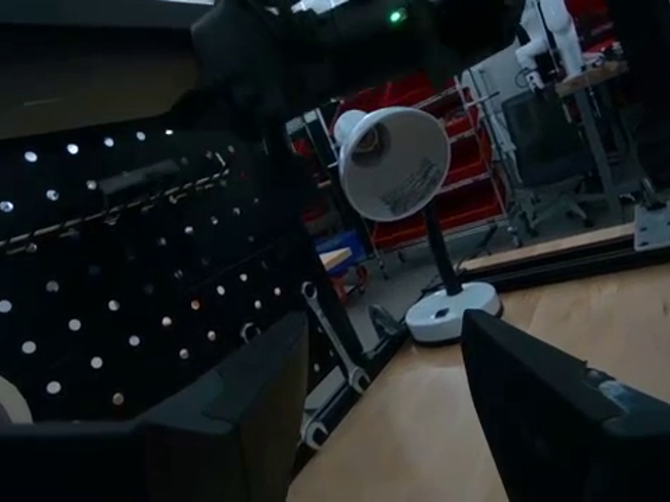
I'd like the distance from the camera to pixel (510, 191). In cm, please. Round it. I'd say 343 cm.
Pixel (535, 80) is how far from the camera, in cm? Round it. It's roughly 233 cm from the lens.
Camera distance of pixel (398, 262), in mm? Estimated at 4159 mm.
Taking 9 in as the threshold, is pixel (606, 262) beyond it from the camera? Yes.
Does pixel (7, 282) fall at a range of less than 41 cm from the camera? Yes.
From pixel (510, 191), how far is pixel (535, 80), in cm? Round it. Estimated: 122 cm.
